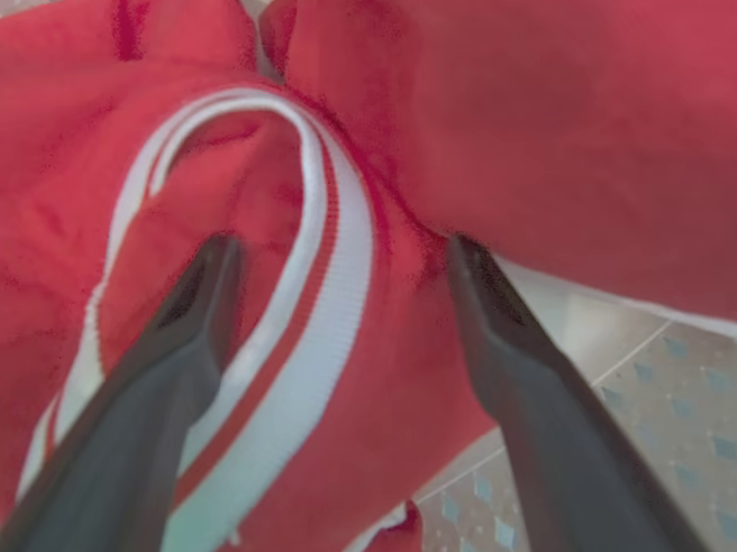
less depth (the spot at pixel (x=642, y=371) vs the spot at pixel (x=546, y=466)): the spot at pixel (x=546, y=466)
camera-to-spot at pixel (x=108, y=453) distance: 2.6 in
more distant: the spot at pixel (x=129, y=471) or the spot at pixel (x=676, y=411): the spot at pixel (x=676, y=411)
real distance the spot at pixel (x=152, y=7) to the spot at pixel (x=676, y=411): 6.9 in
